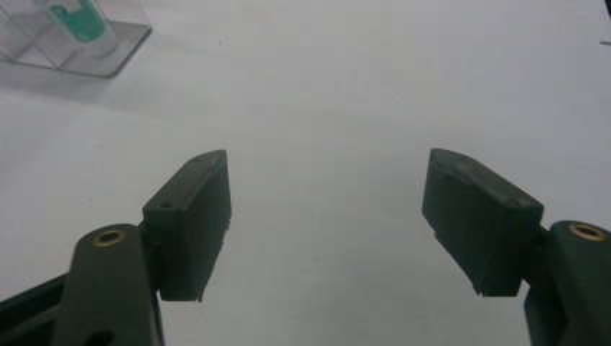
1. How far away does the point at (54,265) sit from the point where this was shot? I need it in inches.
Around 6 in.
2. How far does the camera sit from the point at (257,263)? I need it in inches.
It's about 6 in away.
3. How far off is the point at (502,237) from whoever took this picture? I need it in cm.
Around 7 cm.
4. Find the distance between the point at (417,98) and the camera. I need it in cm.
19 cm.
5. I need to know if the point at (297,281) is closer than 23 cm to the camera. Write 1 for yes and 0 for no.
1
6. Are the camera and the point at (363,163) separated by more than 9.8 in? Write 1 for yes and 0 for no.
0
